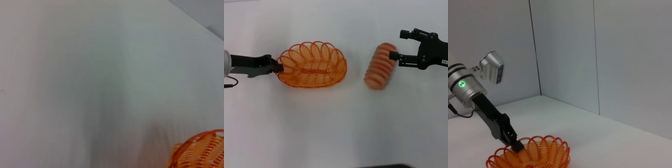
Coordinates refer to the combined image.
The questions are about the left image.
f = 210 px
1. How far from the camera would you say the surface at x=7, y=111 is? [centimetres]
15.3 cm
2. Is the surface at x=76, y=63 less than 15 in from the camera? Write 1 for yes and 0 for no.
1
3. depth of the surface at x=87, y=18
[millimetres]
238 mm
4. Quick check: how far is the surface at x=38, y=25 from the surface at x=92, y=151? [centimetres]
12.2 cm
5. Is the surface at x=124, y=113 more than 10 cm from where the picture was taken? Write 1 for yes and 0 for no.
1
